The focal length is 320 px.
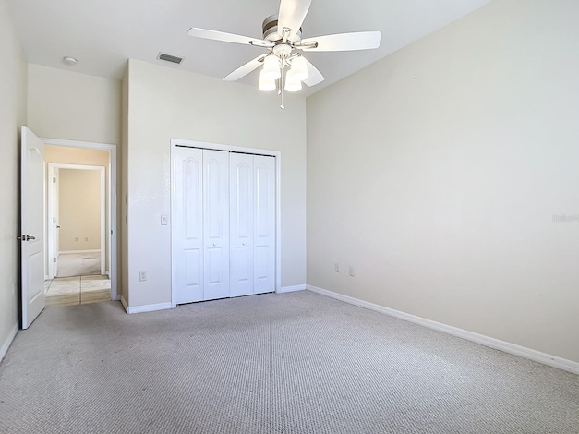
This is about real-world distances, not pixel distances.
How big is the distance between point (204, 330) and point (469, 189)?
9.36 feet

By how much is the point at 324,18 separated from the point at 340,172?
76.2 inches

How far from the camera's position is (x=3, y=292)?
2683 mm

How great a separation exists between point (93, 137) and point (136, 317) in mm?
2391

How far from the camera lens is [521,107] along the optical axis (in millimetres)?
2589

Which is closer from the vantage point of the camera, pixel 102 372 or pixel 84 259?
pixel 102 372

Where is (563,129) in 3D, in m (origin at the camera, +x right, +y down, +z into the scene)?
(2.01, -0.64, 2.37)

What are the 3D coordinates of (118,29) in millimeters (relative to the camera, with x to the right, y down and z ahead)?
(-1648, -1812, 3144)

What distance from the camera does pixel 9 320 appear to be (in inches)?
113

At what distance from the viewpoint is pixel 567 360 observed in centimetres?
235

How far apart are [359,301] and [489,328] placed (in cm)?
155

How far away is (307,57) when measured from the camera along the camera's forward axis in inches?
147

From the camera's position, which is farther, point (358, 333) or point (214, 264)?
point (214, 264)

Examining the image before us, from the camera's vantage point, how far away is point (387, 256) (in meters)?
3.73

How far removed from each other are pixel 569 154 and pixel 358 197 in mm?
2128

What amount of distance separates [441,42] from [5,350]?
4.70 meters

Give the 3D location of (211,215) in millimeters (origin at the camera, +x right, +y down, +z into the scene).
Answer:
(-1047, -18, 4332)

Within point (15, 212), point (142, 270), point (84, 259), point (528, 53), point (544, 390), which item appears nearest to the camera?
point (544, 390)

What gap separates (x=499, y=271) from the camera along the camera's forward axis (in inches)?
108

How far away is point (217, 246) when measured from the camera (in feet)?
14.4

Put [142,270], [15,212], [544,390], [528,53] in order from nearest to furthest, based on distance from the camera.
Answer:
[544,390] → [528,53] → [15,212] → [142,270]

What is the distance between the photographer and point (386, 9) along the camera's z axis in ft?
9.24
